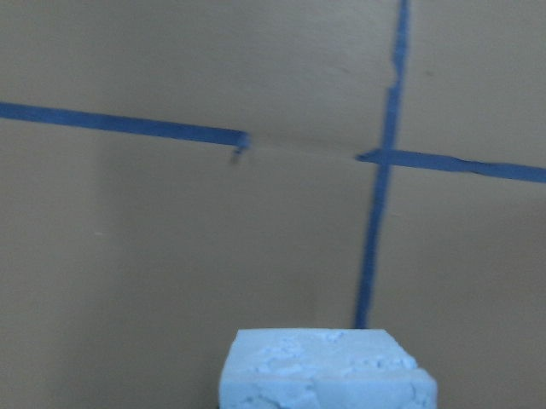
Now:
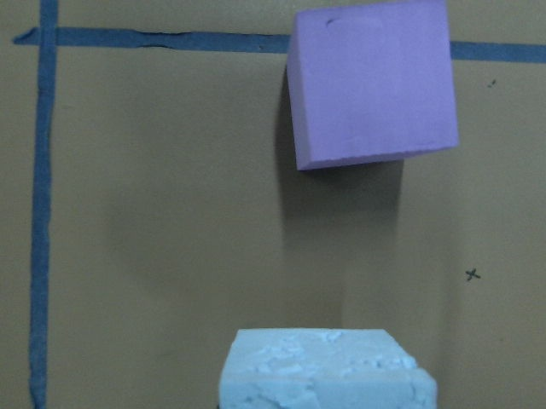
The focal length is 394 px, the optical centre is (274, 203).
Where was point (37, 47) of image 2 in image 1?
[376, 165]
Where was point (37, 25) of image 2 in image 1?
[380, 146]
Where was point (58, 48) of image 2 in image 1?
[393, 167]
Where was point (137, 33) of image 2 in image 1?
[456, 160]
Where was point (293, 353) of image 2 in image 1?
moved
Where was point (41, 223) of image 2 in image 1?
[364, 309]
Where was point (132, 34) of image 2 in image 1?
[452, 161]
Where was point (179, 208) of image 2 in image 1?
[475, 306]
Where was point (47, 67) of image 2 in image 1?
[382, 182]
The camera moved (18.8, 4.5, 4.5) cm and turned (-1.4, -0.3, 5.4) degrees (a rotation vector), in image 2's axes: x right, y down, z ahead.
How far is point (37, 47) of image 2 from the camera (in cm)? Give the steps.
Match in image 1: (376, 165)
Lens distortion: small
Without the rotation = (376, 165) rotated by (1.4, 0.3, -5.4) degrees = (374, 146)
Parallax in x = 374 - 37 = 337 px
Pixels from centre = 374 - 274 = 100 px
Depth = (focal length × move right - pixels from centre × move ahead) / parallax = (394 × 18.8 - 100 × 4.5) / 337 = (7407.2 - 450) / 337 = 6957.2 / 337 = 20.6 cm
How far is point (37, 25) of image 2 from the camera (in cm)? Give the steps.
Match in image 1: (380, 146)
Lens distortion: small
Without the rotation = (380, 146) rotated by (1.4, 0.3, -5.4) degrees = (376, 126)
Parallax in x = 376 - 37 = 339 px
Pixels from centre = 376 - 274 = 102 px
Depth = (focal length × move right - pixels from centre × move ahead) / parallax = (394 × 18.8 - 102 × 4.5) / 339 = (7407.2 - 459) / 339 = 6948.2 / 339 = 20.5 cm
